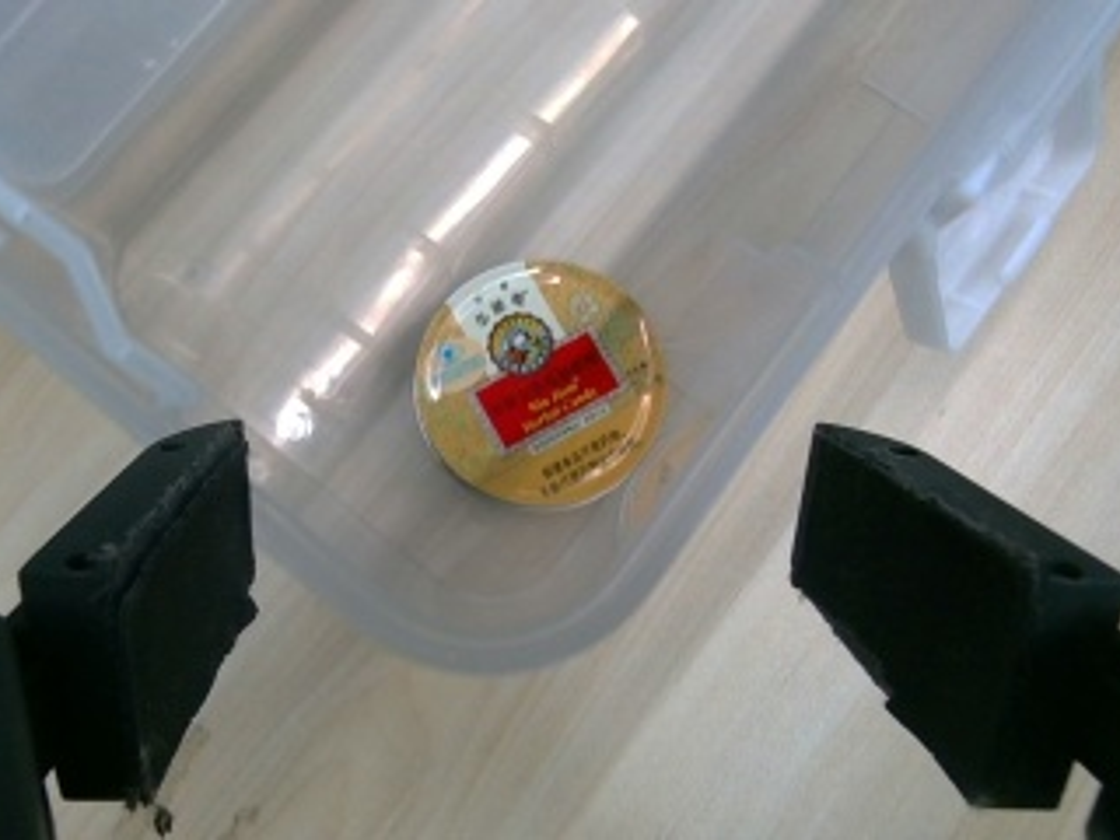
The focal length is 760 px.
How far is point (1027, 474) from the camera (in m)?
0.225
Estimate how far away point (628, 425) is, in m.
0.208
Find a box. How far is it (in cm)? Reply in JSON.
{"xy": [698, 229], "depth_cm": 24.3}
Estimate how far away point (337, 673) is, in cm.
22.2
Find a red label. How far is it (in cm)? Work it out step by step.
Position in the image: (540, 383)
Opposite edges: (489, 423), (603, 361)
Apparent size = sqrt((603 - 489)**2 + (423 - 361)**2) = 130 px
Actual size ~ 3.6 cm
Depth = focal length * actual size / apparent size = 760 * 3.6 / 130 = 21.0 cm
